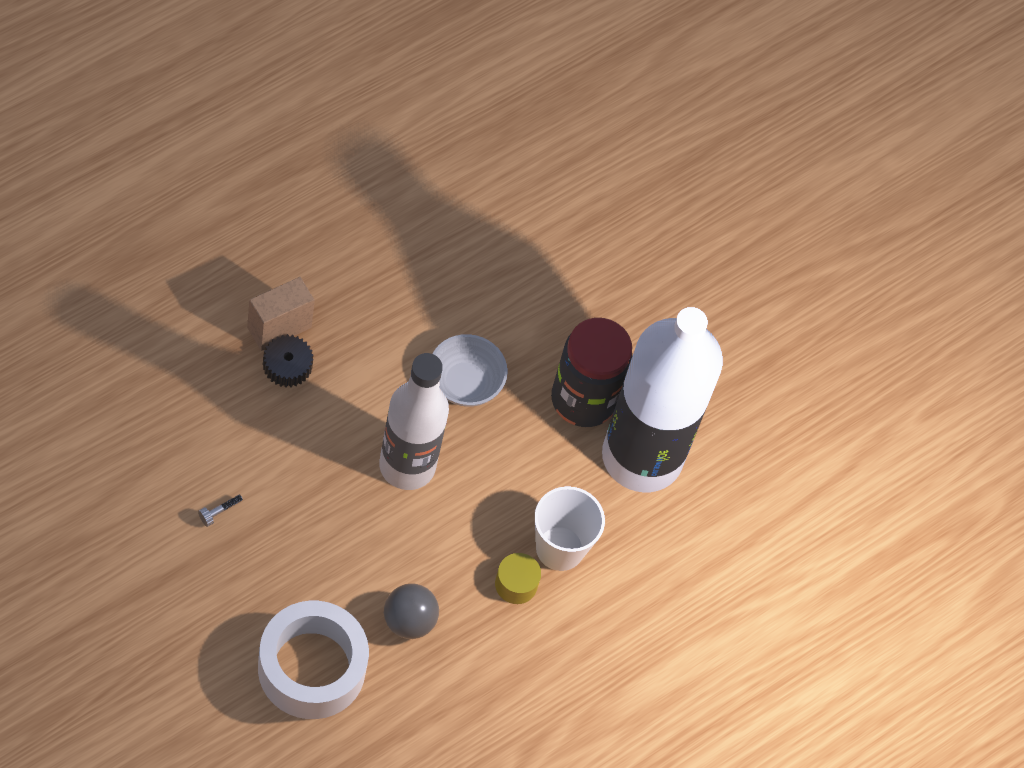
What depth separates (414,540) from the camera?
123.53 inches

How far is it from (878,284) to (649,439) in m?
0.404

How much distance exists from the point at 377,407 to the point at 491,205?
0.919ft

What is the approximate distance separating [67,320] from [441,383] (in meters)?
0.401

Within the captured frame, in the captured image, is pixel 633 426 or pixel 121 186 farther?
pixel 121 186

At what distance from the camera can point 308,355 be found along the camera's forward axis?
3194mm

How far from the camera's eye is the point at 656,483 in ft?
10.414

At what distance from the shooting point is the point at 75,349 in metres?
3.189

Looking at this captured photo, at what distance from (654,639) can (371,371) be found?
41.7 cm

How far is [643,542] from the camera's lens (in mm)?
3166

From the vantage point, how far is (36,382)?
3.167m

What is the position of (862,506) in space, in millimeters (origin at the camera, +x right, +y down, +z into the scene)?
(372, 130, 3214)

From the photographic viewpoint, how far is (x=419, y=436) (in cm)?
304.3

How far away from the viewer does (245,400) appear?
3.186 m

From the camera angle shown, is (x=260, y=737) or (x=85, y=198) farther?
(x=85, y=198)

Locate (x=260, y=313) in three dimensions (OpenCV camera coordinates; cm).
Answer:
(-26.3, -7.4, 315.9)

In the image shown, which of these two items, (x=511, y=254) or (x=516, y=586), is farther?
(x=511, y=254)

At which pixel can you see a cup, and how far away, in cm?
(567,527), 315.7 cm
